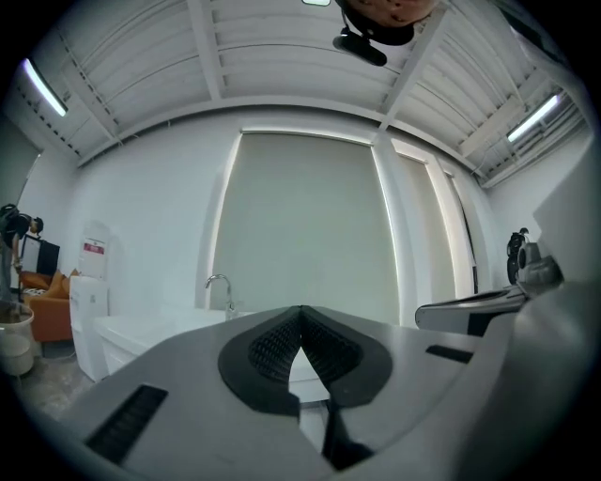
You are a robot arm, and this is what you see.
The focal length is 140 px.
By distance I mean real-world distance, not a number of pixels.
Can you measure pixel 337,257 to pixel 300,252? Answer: 29.1cm.
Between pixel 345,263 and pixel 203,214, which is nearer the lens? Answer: Pixel 203,214.
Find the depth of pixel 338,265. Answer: 106.6cm.
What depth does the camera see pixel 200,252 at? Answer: 82.3cm.
